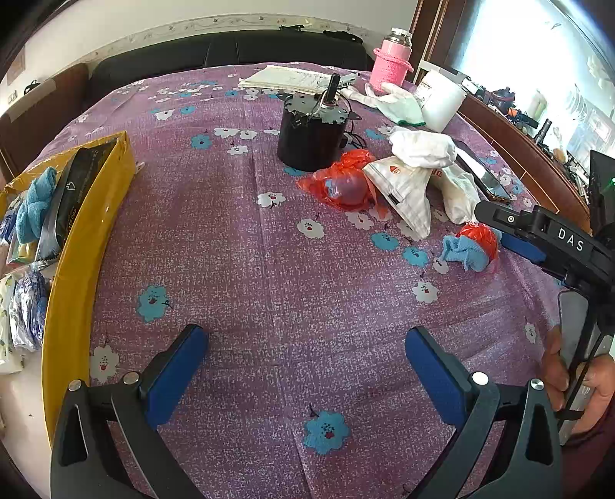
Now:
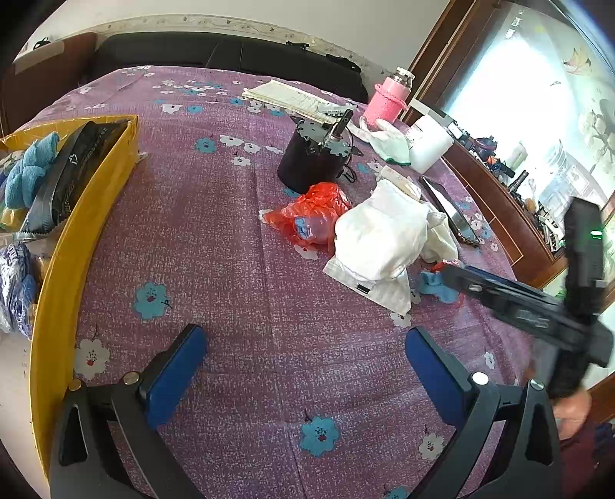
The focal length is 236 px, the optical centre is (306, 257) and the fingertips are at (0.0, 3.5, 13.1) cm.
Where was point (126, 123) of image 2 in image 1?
[115, 140]
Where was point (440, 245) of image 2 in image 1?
[468, 203]
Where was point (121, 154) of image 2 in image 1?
[113, 170]
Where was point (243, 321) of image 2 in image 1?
[241, 312]
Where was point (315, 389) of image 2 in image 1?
[321, 381]
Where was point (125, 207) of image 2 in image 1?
[126, 217]
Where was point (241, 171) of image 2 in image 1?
[238, 159]
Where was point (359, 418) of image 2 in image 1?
[375, 412]
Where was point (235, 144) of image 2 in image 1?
[230, 134]
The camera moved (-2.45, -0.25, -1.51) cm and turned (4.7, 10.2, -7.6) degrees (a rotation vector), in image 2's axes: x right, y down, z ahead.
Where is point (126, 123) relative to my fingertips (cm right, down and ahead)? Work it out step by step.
In image 1: (115, 140)
Lens distortion: too large to triangulate
Estimated depth ≈ 13.0 cm
Right of the camera ≈ -15.1 cm
Down from the camera ≈ -11.4 cm
From the fingertips = (right, down, depth) - fingertips = (-15.1, -11.4, 13.0) - (0.0, 3.5, 13.1) = (-15.1, -14.9, -0.1) cm
Between the fingers? no
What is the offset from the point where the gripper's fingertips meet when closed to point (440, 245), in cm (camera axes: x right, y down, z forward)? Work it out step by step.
In image 1: (468, 203)
Lens distortion: too large to triangulate
Estimated depth ≈ 22.9 cm
Right of the camera ≈ 14.7 cm
Down from the camera ≈ -1.4 cm
From the fingertips = (right, down, depth) - fingertips = (14.7, -1.4, 22.9) - (0.0, 3.5, 13.1) = (14.7, -4.9, 9.8) cm
Between the fingers? no
